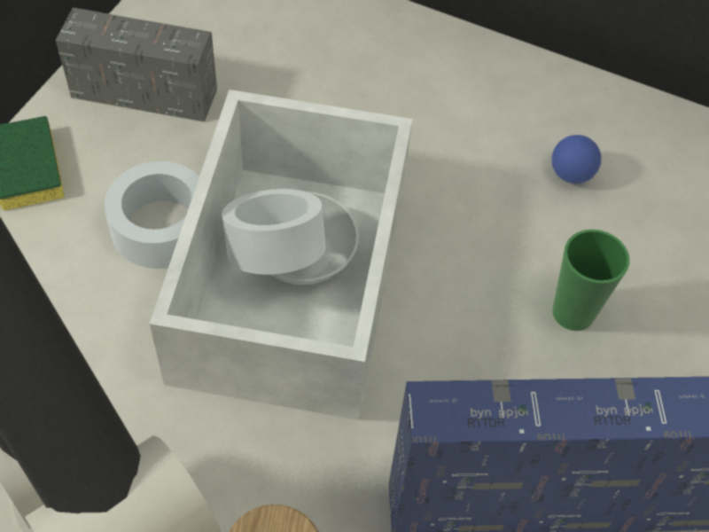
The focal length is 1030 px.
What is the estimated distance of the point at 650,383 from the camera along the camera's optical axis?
82.7 cm

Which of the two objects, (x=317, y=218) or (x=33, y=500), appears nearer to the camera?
(x=33, y=500)

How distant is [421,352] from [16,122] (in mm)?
541

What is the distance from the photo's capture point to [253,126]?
1133 mm

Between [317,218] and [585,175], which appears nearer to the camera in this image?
[317,218]

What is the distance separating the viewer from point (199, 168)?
1202 mm

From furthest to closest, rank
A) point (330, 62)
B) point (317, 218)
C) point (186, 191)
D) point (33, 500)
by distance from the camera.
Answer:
1. point (330, 62)
2. point (186, 191)
3. point (317, 218)
4. point (33, 500)

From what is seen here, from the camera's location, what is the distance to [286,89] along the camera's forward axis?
1278mm

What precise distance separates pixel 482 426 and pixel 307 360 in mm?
208

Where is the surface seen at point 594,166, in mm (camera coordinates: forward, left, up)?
(1175, -273, 114)

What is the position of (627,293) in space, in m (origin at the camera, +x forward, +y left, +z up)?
(1.128, -0.299, -0.031)

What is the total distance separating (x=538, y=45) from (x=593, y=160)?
291mm

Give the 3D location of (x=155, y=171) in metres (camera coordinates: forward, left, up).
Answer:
(1.135, 0.219, 0.104)

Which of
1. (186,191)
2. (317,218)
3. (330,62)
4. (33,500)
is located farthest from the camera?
(330,62)

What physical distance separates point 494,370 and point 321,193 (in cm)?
28.9

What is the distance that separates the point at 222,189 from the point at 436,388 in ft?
1.291

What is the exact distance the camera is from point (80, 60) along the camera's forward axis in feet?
3.927

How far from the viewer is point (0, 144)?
3.855ft

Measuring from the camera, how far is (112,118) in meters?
1.240

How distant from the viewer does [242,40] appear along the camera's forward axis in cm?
132.4

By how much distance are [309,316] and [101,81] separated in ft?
1.287

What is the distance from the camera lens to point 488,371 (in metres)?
1.066

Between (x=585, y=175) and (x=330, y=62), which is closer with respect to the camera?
(x=585, y=175)
